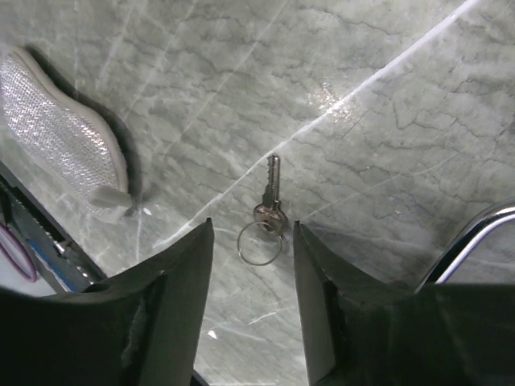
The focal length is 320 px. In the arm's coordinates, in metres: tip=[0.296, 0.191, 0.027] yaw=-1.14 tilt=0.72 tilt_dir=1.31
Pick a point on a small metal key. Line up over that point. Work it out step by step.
Small metal key: at (267, 212)
Spot straight below the gripper: (270, 216)
Gap right in the image ~ -0.001 m
Gap up in the image ~ 0.002 m
Image right, in the arm's axes = (cos(yaw), sin(yaw)) = (cos(-1.14), sin(-1.14)) = (0.418, -0.909)
Image up, in the arm's axes = (-sin(yaw), cos(yaw)) = (0.909, 0.418)
Move = gap right * image right + gap up * image up = -0.001 * (0.418, -0.909) + 0.002 * (0.909, 0.418) = (0.001, 0.002) m
Goal = tip + move = (0.296, 0.191) + (0.001, 0.002) = (0.297, 0.193) m
Distance to move = sqrt(0.001**2 + 0.002**2) = 0.002 m
Lined up already (within 0.02 m)? 0.002 < 0.02, so yes
